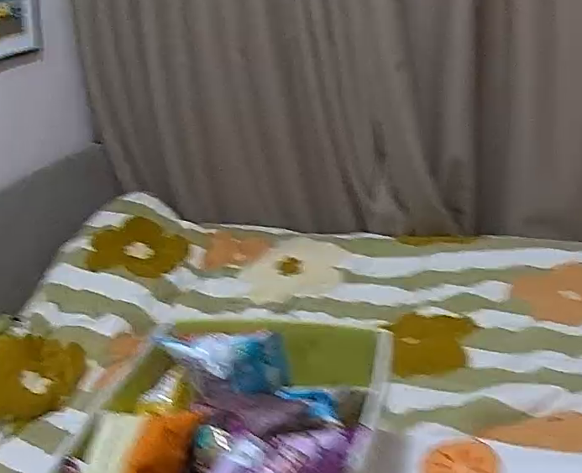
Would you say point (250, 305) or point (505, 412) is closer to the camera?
point (505, 412)

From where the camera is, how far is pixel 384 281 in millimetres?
1265

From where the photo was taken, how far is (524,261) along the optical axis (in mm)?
1194

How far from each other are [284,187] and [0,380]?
1.065 meters

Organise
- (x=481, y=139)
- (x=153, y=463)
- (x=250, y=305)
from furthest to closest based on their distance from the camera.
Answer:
(x=481, y=139)
(x=250, y=305)
(x=153, y=463)

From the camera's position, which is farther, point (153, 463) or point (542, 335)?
point (542, 335)

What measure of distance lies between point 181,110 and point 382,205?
747 millimetres

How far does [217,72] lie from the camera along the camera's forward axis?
1.624 m

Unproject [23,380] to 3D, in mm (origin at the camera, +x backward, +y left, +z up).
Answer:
(-997, 601, -257)

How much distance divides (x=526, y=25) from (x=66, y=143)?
1.453m

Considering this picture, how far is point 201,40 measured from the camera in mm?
1588

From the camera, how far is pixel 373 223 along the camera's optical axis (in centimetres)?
156.7

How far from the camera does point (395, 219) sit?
5.045 feet

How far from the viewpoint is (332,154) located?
5.148 feet

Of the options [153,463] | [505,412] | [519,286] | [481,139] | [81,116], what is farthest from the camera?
[81,116]

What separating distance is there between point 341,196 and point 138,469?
1347mm

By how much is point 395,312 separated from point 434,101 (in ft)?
2.111

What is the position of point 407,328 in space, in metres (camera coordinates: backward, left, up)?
(-1.031, -0.239, -0.187)

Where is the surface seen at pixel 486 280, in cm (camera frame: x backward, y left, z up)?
(-116.0, -45.9, -9.5)

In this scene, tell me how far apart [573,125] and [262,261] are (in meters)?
0.916

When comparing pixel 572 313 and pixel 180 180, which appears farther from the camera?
pixel 180 180

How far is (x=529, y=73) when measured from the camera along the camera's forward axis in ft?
4.112

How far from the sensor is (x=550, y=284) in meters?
1.097
